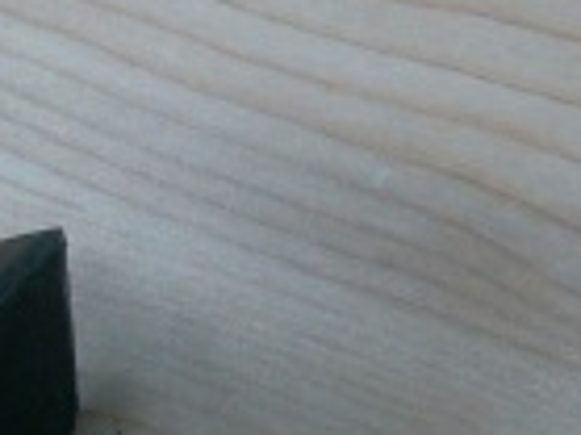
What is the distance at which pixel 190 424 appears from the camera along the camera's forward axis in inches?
3.96

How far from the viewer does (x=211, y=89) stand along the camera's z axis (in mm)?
123

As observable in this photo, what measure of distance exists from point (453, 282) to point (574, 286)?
0.014 metres

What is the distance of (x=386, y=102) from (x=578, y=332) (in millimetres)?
39

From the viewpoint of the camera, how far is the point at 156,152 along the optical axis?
4.69 inches

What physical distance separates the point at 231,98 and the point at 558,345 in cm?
5.3

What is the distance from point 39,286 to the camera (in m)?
0.084

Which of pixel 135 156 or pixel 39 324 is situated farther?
pixel 135 156

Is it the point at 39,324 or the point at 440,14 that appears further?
the point at 440,14

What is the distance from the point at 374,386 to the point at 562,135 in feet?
0.139

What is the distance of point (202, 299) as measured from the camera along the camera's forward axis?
108 millimetres

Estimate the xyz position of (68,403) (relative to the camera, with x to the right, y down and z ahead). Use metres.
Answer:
(-0.024, 0.020, 0.099)

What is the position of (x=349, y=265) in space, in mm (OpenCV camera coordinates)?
(7, 6, 109)

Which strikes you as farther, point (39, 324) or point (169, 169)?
point (169, 169)

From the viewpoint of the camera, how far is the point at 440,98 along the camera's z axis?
0.121 m

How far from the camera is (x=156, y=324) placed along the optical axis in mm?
107

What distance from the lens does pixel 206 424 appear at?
10.1 cm

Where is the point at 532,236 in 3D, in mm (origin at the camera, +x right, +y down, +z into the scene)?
(30, 2, 110)

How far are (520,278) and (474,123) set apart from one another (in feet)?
0.075

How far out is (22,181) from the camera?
11.8cm

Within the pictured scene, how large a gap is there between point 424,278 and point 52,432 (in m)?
0.046
